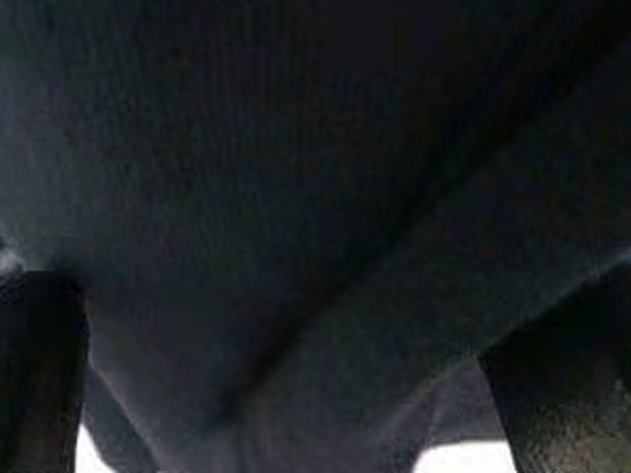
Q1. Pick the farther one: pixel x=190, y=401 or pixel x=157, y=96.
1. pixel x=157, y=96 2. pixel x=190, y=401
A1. 2

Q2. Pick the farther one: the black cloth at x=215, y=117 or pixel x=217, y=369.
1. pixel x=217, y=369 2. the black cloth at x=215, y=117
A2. 1

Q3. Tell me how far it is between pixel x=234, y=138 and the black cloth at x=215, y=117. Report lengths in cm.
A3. 0.3 cm

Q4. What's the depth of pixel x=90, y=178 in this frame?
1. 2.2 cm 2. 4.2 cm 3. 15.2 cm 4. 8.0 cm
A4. 4

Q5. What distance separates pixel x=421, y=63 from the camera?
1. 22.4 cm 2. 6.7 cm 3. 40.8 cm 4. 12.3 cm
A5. 2

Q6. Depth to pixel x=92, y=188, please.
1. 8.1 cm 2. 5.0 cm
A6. 1

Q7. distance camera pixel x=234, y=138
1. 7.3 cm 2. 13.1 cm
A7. 1

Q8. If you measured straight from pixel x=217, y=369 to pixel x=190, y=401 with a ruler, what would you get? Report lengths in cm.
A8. 1.3 cm

